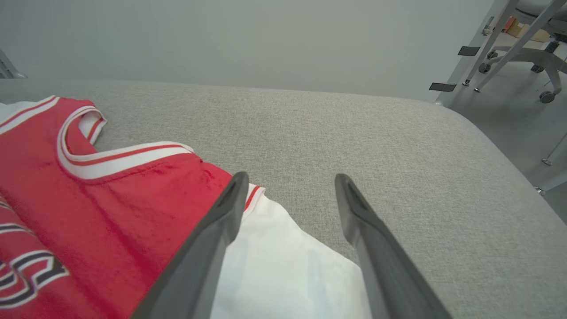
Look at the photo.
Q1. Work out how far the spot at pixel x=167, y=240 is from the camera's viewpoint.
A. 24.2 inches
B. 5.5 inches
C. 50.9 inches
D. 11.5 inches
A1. B

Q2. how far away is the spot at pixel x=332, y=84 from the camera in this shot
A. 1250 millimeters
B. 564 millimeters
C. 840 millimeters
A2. B

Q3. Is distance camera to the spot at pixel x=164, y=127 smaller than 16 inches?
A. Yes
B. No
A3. A

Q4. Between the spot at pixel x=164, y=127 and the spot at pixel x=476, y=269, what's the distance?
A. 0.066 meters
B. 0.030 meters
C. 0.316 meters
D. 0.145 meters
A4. C

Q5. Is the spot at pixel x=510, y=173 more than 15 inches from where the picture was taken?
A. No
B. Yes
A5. A

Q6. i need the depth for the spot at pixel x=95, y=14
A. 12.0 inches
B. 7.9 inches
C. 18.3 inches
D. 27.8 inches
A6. C

